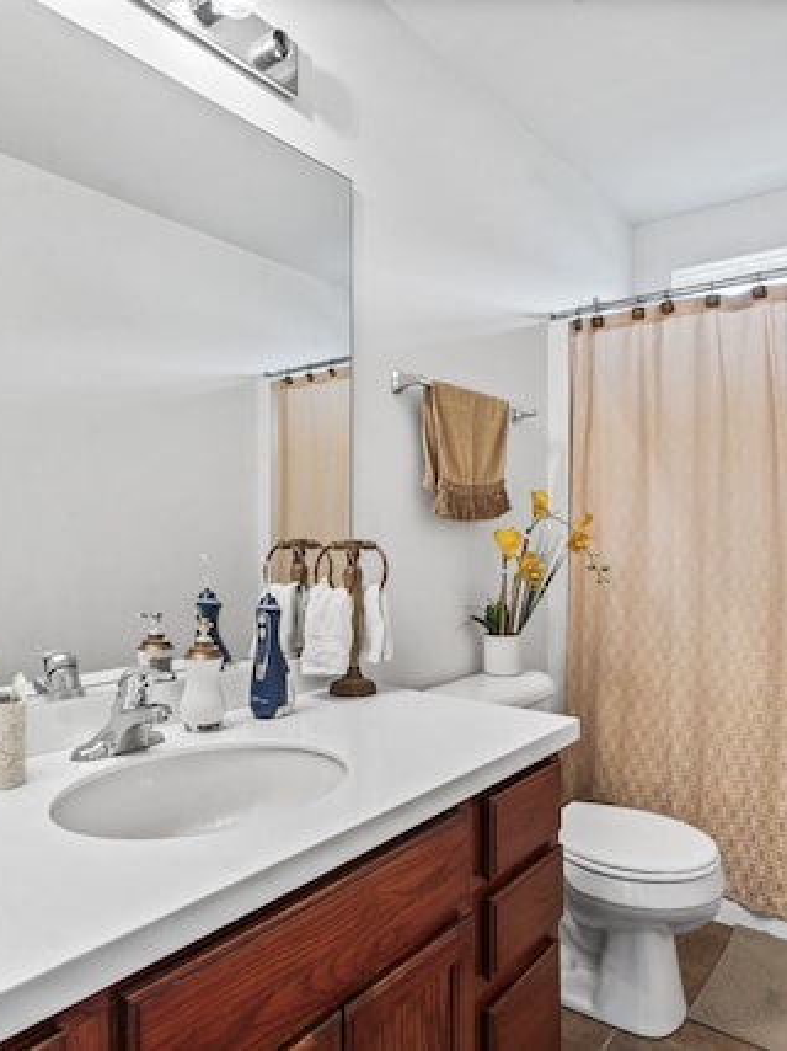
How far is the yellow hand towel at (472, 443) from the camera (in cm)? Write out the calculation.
Opposite edges: (464, 387), (464, 522)
Actual size ≈ 36.5 cm
Apparent size = 522 - 387 = 135 px
Focal length ≈ 760 px
Distance = focal length · actual size / apparent size = 760 · 36.5 / 135 = 205.5 cm
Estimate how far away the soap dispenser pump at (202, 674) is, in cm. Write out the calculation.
Opposite edges: (201, 617), (201, 732)
Actual size ≈ 20.1 cm
Apparent size = 732 - 617 = 115 px
Distance = focal length · actual size / apparent size = 760 · 20.1 / 115 = 132.8 cm
